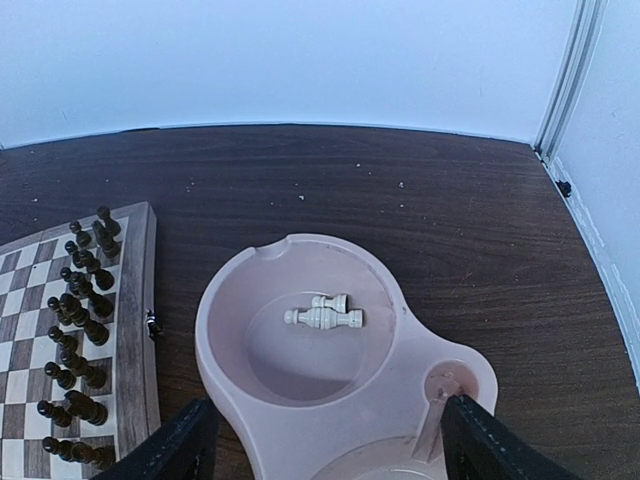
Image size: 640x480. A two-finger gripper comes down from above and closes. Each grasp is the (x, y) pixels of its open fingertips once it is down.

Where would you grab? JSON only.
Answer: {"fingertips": [[77, 340], [95, 305]]}

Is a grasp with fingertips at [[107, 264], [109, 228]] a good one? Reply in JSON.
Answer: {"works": false, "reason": "blocked"}

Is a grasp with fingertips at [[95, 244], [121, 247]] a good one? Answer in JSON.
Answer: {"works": true}

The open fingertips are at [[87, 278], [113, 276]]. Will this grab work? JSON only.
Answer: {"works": true}

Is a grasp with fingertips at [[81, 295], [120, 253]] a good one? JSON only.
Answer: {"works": false, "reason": "blocked"}

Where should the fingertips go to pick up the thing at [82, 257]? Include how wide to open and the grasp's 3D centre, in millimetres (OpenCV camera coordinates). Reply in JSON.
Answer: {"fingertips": [[95, 289], [106, 263]], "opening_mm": 29, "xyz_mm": [-193, 33, 247]}

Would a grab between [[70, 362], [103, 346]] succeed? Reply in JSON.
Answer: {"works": false, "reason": "blocked"}

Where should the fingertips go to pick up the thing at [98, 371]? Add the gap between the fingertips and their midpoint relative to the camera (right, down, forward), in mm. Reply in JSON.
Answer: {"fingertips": [[68, 382], [112, 364]], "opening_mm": 41, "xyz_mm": [-168, 98, 189]}

